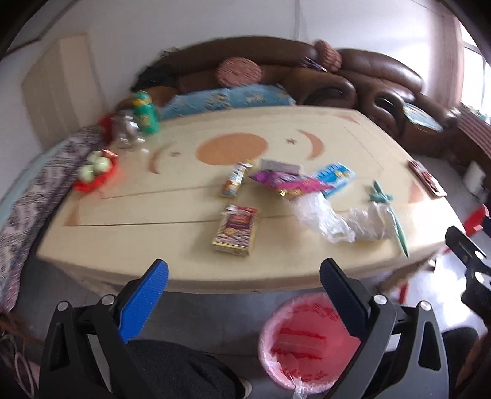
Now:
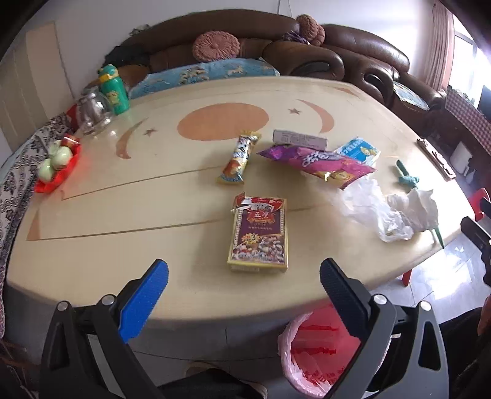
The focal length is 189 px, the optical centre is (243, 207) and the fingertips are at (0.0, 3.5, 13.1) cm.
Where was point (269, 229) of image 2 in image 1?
[243, 226]
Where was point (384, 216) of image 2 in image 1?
[328, 222]
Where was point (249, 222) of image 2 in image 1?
[231, 221]
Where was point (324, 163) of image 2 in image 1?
[286, 183]
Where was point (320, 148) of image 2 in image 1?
[295, 172]
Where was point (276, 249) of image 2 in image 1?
[245, 238]
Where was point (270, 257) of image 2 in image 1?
[239, 243]
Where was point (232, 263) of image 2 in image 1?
[215, 244]
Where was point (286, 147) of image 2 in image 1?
[268, 172]
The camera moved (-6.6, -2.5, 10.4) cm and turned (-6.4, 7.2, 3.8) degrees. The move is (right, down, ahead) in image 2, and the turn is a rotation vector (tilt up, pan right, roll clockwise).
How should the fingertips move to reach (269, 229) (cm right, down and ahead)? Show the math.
In image 1: (243, 226)
Lens distortion: small
With the camera's turn undone = (243, 226) rotated by (6.4, -7.2, -3.8) degrees = (220, 206)
Parallax in x = 220 - 269 = -49 px
Pixels from centre = 220 - 243 = -23 px
Depth = (focal length · move right - pixels from centre · move ahead) / parallax = (189 · (-6.6) - (-23) · 10.4) / (-49) = (-1247.4 - (-239.2)) / (-49) = -1008.2 / (-49) = 20.6 cm
Right of the camera = (x - centre x) · depth / focal length = (269 - 243) · 20.6 / 189 = 2.8 cm
Down from the camera = (y - centre y) · depth / focal length = (229 - 207) · 20.6 / 189 = 2.4 cm
Offset = (right, down, depth) - fingertips = (2.8, 2.4, 20.6) - (0.0, 3.5, 13.1) = (2.8, -1.1, 7.5) cm
Between the fingers? no
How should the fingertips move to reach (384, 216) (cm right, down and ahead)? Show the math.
In image 1: (328, 222)
Lens distortion: too large to triangulate
Estimated depth ≈ 16.7 cm
Right of the camera ≈ 15.7 cm
Down from the camera ≈ 1.1 cm
Offset = (right, down, depth) - fingertips = (15.7, 1.1, 16.7) - (0.0, 3.5, 13.1) = (15.7, -2.4, 3.6) cm
Between the fingers? no
